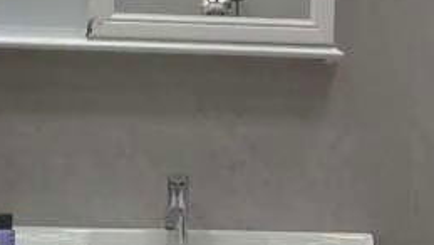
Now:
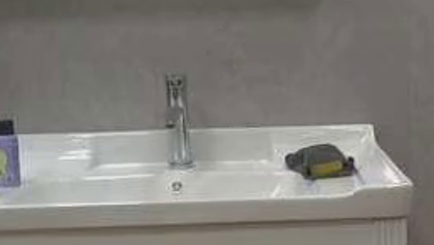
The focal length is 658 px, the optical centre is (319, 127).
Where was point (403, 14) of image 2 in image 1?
[406, 126]
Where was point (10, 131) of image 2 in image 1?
[8, 225]
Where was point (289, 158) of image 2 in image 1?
out of view
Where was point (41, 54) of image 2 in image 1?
[46, 147]
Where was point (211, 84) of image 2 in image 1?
[213, 186]
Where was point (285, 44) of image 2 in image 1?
[289, 150]
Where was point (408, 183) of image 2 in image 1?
out of view
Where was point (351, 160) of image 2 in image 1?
out of view
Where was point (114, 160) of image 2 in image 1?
out of view
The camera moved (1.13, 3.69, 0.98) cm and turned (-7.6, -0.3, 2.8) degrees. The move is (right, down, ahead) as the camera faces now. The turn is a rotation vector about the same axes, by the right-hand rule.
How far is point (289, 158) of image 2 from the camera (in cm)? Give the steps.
Match in image 1: out of view, so can't triangulate
Depth by eye ≈ 123.2 cm
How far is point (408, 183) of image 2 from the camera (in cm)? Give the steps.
Match in image 1: out of view, so can't triangulate
Depth by eye ≈ 91.3 cm
